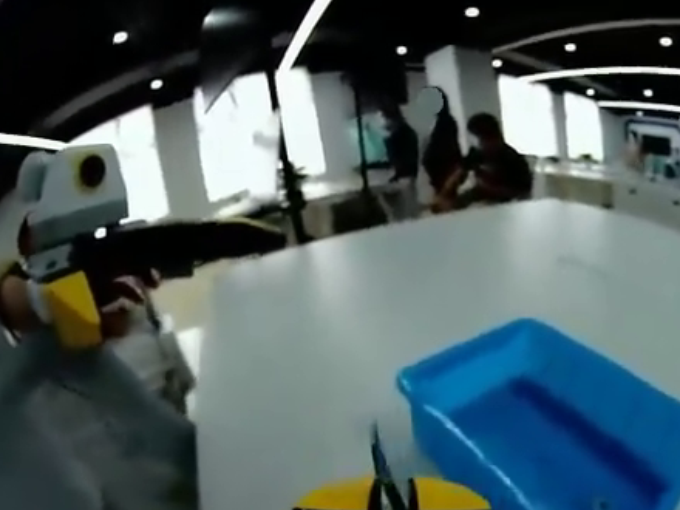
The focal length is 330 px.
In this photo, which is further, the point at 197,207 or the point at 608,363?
the point at 197,207

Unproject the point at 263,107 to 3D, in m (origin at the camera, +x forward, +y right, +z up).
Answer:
(3.896, -1.034, 1.942)

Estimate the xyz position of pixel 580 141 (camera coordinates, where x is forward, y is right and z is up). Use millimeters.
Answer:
(4446, 4077, 2285)

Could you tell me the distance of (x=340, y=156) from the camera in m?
4.266

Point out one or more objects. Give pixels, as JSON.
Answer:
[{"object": "tweezers", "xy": [374, 455]}]

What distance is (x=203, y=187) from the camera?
3.934 metres

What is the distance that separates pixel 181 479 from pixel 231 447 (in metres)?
0.052

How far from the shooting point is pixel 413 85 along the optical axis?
13.814 feet

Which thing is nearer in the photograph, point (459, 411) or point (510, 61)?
point (459, 411)

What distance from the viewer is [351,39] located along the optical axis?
337.6 cm

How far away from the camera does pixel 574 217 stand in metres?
0.749

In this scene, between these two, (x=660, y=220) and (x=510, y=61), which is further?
(x=510, y=61)

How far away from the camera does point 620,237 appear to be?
1.765ft

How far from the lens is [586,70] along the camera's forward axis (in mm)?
3277

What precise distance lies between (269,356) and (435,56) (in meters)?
4.285

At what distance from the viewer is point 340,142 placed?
4230 mm

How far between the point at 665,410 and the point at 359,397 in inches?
8.95

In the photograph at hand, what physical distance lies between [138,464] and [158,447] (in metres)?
0.028
